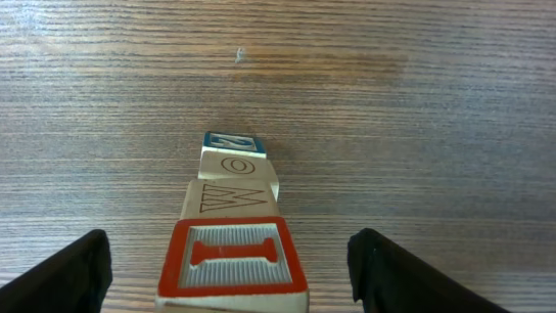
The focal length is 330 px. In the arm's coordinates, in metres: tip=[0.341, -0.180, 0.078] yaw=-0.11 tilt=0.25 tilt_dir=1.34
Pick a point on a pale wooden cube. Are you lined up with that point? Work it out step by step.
Pale wooden cube: pixel (222, 165)
Where the gripper would land: (229, 158)
Error right in the picture ≈ -0.003 m
Error up in the picture ≈ 0.010 m (as if seen from straight overhead; perspective puts the point's pixel below the landing spot)
Picture right, in the arm's axes = (cos(yaw), sin(yaw)) = (cos(-0.11), sin(-0.11)) = (0.994, -0.110)
Picture up, in the arm's axes = (-sin(yaw), cos(yaw)) = (0.110, 0.994)
Move = error right · picture right + error up · picture up = -0.003 · (0.994, -0.110) + 0.010 · (0.110, 0.994) = (-0.002, 0.010) m
Target = tip + move = (0.341, -0.180) + (-0.002, 0.010) = (0.339, -0.170) m
Length of the move = √((-0.002)² + 0.010²) = 0.010 m
Lined up (within 0.02 m)? 0.010 < 0.02, so yes
